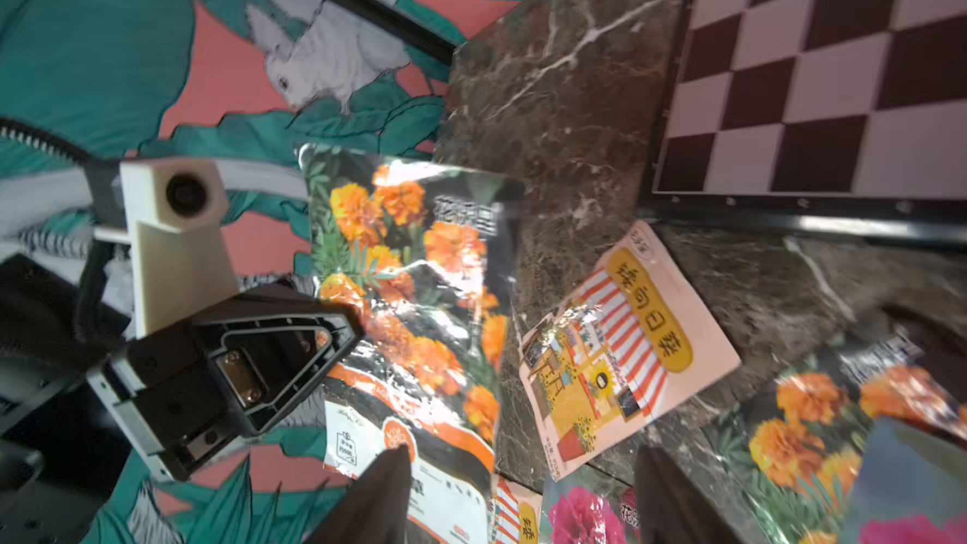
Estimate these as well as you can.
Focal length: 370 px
### In the camera image, if the gripper moves a little to the left, is it moving away from or toward the packet near [630, 346]?
away from

### To get the chequered board near [863, 72] more centred, should the arm rotate the camera a bit left?
no

